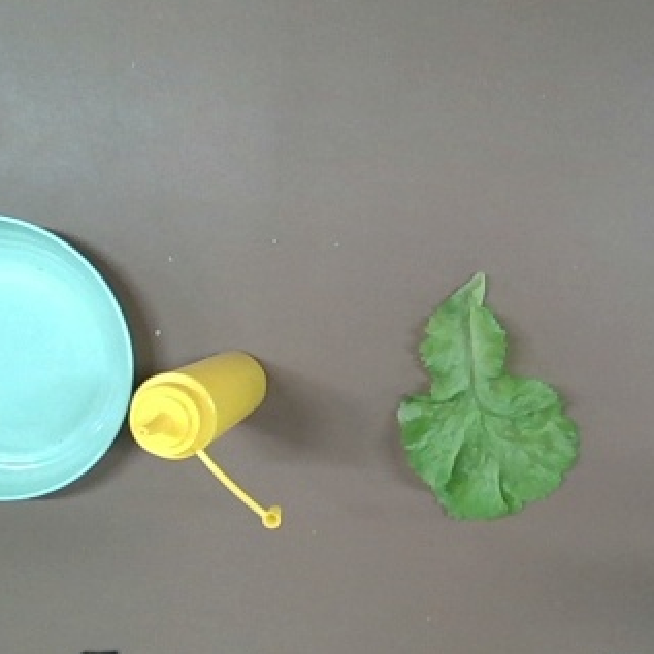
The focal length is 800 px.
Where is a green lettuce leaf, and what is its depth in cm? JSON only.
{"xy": [489, 442], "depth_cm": 56.2}
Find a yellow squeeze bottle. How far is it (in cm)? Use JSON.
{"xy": [184, 407], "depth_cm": 41.9}
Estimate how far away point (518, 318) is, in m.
0.558
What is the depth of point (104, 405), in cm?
56.1
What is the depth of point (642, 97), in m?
0.533
